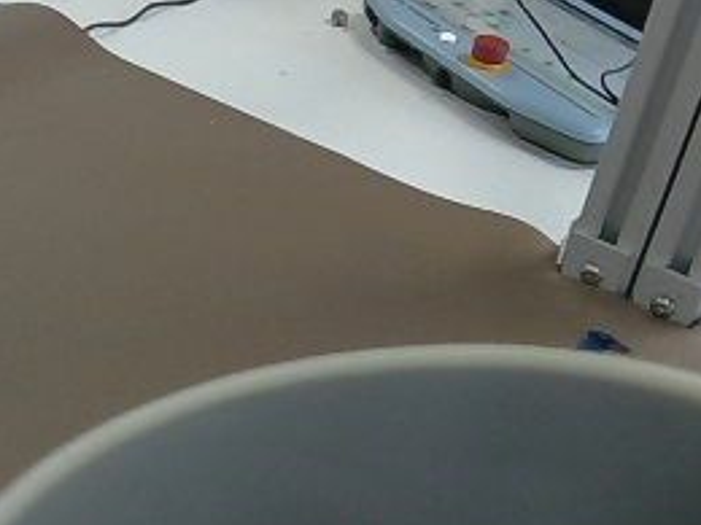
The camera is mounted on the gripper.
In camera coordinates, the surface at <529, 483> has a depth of 12.4 cm.
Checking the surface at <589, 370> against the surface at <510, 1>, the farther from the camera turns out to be the surface at <510, 1>.
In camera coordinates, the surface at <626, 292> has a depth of 54.0 cm.
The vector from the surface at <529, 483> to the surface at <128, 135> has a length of 49.8 cm.
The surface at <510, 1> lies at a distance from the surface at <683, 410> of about 105.4 cm.
